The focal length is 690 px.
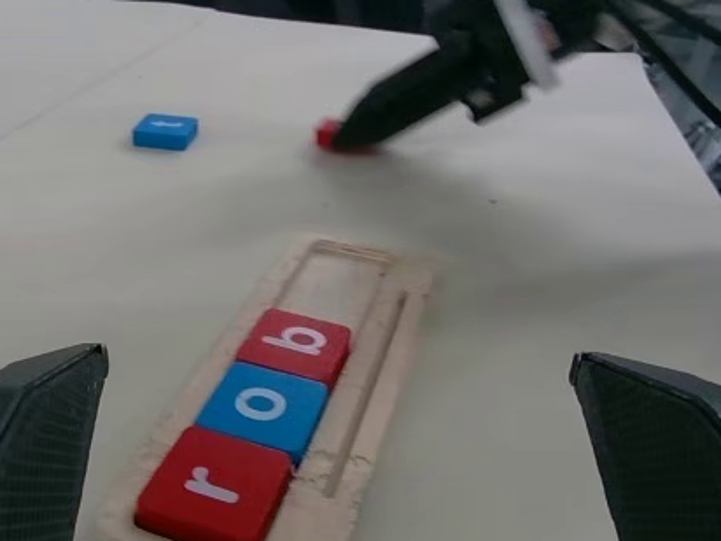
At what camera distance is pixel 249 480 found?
169mm

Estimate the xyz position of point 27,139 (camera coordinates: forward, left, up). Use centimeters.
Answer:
(38.1, 19.0, 7.5)

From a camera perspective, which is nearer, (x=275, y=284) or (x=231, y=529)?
(x=231, y=529)

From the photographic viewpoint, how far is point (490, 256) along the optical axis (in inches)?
12.38

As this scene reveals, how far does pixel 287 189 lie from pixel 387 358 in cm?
14.1

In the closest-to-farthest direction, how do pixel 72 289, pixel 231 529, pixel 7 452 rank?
1. pixel 7 452
2. pixel 231 529
3. pixel 72 289

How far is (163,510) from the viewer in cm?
15.7

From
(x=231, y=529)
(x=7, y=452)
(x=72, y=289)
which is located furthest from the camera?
(x=72, y=289)

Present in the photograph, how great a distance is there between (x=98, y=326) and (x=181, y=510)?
9.9cm

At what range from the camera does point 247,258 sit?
28.7 centimetres

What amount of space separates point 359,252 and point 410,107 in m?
0.111

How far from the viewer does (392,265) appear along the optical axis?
0.946ft

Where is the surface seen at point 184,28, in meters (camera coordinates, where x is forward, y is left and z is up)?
(0.619, 0.157, 0.215)

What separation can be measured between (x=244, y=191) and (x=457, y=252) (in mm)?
109

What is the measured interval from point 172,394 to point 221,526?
63 millimetres

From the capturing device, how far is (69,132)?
39.6 cm

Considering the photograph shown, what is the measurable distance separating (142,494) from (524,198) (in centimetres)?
26.7

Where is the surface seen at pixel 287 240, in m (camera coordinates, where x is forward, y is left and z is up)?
(0.304, 0.032, 0.013)

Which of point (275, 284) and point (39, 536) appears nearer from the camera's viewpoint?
point (39, 536)

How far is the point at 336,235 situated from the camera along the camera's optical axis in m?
0.314

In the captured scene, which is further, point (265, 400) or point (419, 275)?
point (419, 275)

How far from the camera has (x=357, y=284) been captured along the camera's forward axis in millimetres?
274

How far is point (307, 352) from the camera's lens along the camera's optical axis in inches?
8.69
